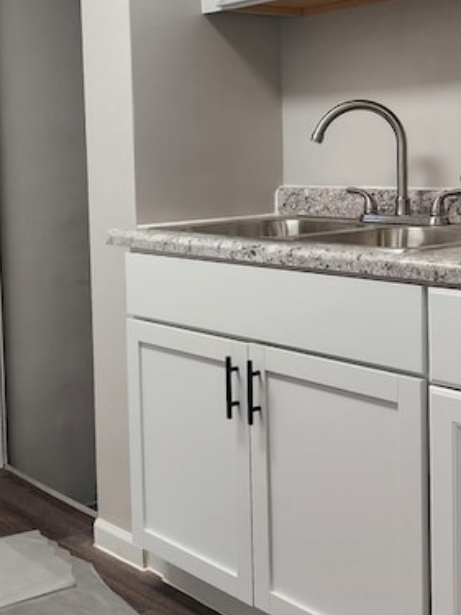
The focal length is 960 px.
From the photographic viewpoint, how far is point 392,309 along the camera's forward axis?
5.49 ft

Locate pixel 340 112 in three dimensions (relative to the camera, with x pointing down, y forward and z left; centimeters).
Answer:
(-44, 216, -25)

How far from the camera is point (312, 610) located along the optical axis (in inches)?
75.6

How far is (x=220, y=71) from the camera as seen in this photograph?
2540 millimetres

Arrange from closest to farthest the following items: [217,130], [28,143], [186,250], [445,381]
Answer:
[445,381] < [186,250] < [217,130] < [28,143]

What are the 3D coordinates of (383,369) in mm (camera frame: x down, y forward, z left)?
(107, 1710, -266)

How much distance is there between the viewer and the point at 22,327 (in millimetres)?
3331

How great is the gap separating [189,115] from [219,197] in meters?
0.24

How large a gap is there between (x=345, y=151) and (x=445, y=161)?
315mm

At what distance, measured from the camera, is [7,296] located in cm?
328

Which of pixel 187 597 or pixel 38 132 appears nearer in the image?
pixel 187 597

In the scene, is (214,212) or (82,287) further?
(82,287)

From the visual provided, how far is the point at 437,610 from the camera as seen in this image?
1.66 m

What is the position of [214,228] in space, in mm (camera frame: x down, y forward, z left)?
(-205, 2471, 43)

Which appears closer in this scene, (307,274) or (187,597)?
(307,274)

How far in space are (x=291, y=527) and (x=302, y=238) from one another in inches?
26.1

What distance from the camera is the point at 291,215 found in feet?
8.63

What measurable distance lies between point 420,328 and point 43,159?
2043 millimetres

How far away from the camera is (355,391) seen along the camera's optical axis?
1.76 meters

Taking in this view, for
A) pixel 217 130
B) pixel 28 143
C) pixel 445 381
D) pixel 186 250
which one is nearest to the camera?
pixel 445 381

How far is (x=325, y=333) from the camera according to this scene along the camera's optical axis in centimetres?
181

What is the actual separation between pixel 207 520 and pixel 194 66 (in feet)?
3.75

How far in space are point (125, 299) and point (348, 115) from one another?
0.76 meters
